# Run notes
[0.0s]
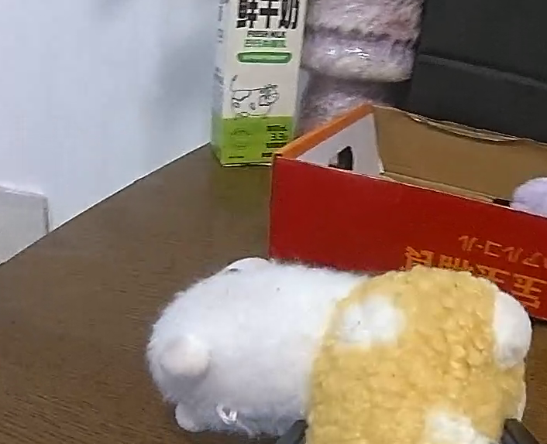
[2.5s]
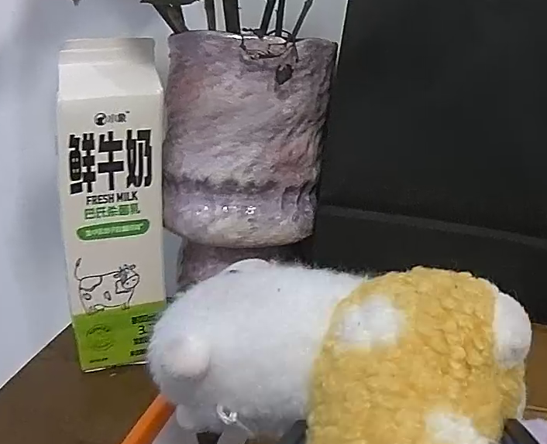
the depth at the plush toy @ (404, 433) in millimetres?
Around 114 millimetres.
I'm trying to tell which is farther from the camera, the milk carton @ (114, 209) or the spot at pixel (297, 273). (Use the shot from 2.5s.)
The milk carton @ (114, 209).
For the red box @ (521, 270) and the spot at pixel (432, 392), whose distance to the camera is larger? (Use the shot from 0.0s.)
The red box @ (521, 270).
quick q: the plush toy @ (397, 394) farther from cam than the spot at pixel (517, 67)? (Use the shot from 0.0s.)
No.
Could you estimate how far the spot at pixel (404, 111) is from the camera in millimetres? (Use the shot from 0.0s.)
Around 562 millimetres.
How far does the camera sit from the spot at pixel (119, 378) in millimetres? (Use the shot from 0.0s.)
Around 262 millimetres.
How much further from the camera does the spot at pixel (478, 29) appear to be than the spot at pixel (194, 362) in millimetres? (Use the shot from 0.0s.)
Around 340 millimetres.
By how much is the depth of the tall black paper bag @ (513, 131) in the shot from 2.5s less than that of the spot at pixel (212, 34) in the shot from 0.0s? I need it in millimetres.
354 millimetres.
